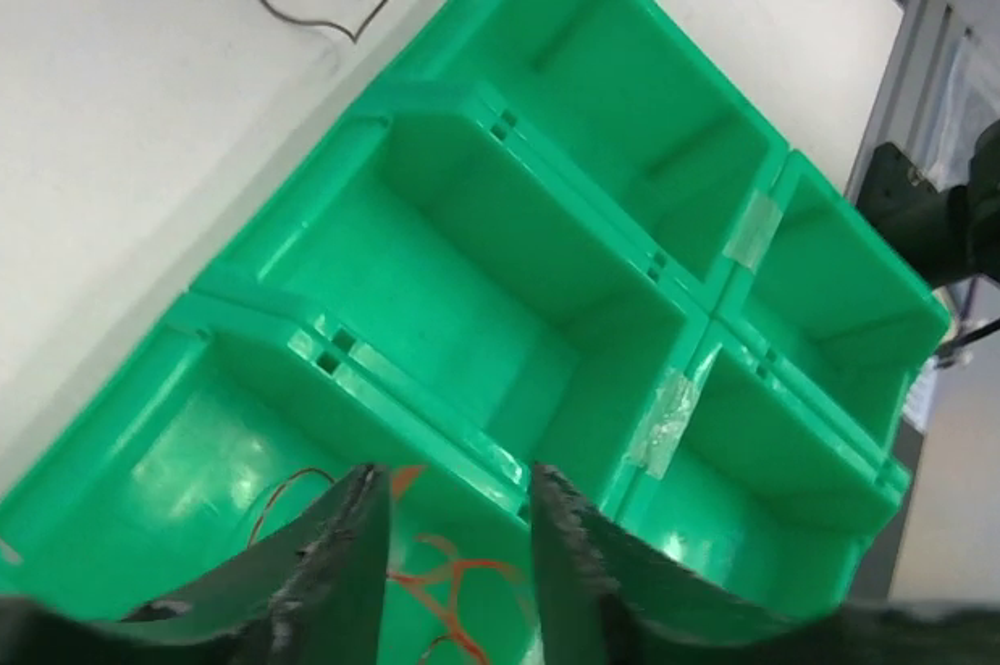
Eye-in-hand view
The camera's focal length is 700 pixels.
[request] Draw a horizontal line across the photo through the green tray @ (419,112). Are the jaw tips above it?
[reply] No.
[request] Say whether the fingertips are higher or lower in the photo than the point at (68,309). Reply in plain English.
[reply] In the photo, the fingertips appear lower than the point at (68,309).
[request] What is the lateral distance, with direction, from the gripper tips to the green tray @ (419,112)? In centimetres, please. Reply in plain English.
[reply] Measured left/right from the fingertips, the green tray @ (419,112) sits 1.9 centimetres to the left.
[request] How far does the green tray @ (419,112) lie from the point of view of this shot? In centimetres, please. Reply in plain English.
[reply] Along the camera's viewing axis, the green tray @ (419,112) is 28.4 centimetres out.
